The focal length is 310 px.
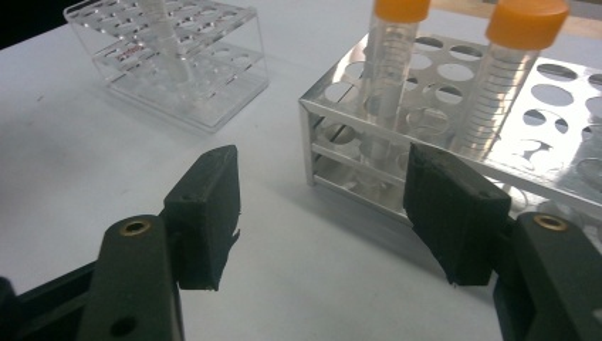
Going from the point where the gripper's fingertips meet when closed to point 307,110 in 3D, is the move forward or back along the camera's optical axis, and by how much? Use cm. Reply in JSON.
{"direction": "forward", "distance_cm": 5.5}

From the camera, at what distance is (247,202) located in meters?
0.213

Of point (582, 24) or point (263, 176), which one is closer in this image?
point (263, 176)

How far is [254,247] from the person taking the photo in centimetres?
19.1

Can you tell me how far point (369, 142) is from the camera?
0.156 m

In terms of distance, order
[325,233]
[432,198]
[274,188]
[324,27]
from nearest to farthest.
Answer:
1. [432,198]
2. [325,233]
3. [274,188]
4. [324,27]

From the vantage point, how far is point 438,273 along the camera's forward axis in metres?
0.173

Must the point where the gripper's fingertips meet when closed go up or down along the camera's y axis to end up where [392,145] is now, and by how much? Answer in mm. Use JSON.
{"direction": "up", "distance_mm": 18}

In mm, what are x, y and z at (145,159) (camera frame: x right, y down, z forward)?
(-124, -8, 246)

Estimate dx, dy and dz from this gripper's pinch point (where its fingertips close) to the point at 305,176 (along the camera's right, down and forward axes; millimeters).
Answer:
(-5, -2, 112)

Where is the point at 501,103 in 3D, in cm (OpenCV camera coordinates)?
(7.8, -2.6, 11.9)

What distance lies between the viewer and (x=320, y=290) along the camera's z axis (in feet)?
0.563

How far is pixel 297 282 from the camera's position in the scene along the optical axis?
6.91 inches

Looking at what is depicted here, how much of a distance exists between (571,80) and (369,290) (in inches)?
6.02

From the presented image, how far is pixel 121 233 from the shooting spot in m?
0.067

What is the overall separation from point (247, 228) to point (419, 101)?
127mm

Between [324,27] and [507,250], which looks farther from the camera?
[324,27]

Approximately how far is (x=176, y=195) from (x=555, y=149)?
0.148 metres

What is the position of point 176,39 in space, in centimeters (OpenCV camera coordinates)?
(-9.2, -9.7, 22.7)

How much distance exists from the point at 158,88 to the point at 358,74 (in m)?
0.188

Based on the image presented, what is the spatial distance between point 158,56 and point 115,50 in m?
0.068

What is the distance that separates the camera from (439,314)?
159 mm

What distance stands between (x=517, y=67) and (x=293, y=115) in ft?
0.599

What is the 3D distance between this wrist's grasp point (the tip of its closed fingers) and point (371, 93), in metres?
0.063

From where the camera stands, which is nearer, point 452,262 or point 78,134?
point 452,262

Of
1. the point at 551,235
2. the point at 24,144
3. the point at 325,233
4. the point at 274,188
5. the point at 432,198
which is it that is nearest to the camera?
the point at 551,235

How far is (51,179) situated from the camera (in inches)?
9.39
